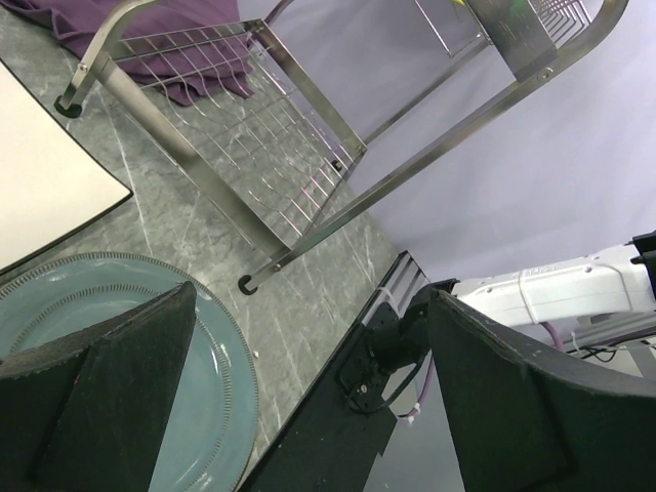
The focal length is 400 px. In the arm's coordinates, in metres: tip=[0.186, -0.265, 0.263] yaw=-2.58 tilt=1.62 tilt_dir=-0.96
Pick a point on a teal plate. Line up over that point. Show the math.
Teal plate: at (74, 292)
Going straight down, the gripper lands at: (73, 443)
Offset right in the image ≈ -0.049 m
Offset up in the image ≈ 0.089 m
Image right, in the arm's axes = (cos(yaw), sin(yaw)) = (cos(-2.58), sin(-2.58)) = (-0.846, -0.533)
Image up, in the arm's axes = (-sin(yaw), cos(yaw)) = (0.533, -0.846)
Move = offset right · image right + offset up · image up = -0.049 · (-0.846, -0.533) + 0.089 · (0.533, -0.846) = (0.089, -0.049) m
New position = tip + move = (0.186, -0.265) + (0.089, -0.049) = (0.275, -0.314) m
Distance to move = √(0.089² + (-0.049)²) = 0.102 m
Lined up before moving (within 0.02 m)? 0.102 ≥ 0.02, so no
